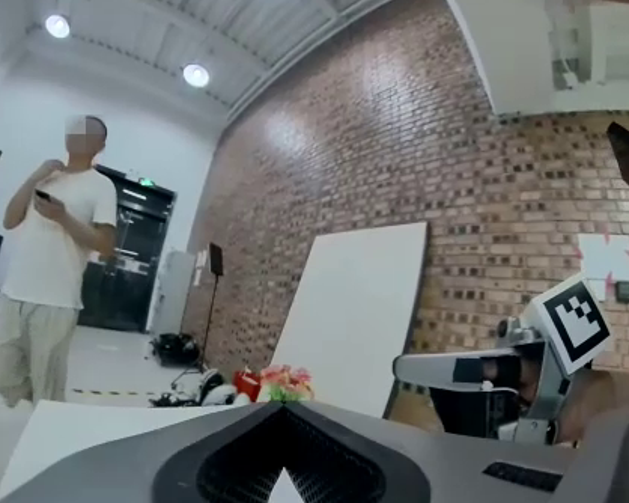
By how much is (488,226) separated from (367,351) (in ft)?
3.119

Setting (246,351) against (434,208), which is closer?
(434,208)

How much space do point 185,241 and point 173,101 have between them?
3447 mm

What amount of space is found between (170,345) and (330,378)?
272.3 centimetres

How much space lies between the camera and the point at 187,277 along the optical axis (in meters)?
3.876

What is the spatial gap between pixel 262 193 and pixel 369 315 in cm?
222.8

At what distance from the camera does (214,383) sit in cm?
182.7

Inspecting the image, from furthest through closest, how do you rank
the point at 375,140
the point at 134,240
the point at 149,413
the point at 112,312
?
the point at 134,240 > the point at 112,312 > the point at 375,140 > the point at 149,413

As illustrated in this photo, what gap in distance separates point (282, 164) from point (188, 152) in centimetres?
356.9

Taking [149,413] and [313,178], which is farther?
[313,178]

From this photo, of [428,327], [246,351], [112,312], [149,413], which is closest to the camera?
[149,413]

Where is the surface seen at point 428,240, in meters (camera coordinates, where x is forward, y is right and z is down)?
(1.307, 0.664, -0.078)

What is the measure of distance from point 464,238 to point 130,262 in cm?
535.4

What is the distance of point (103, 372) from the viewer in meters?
1.657

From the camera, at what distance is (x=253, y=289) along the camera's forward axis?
2391 millimetres

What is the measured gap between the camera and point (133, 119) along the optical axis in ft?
12.666

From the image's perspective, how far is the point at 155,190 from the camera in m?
4.293

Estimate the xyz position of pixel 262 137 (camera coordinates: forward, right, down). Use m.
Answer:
(3.495, -0.783, -1.850)

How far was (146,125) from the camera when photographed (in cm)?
409.8

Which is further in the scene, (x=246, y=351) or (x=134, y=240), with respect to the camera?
(x=134, y=240)

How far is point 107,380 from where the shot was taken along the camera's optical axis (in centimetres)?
155.2

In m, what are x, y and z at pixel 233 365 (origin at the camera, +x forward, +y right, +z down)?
(2.223, -0.882, 1.263)

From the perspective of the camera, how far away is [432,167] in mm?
1471
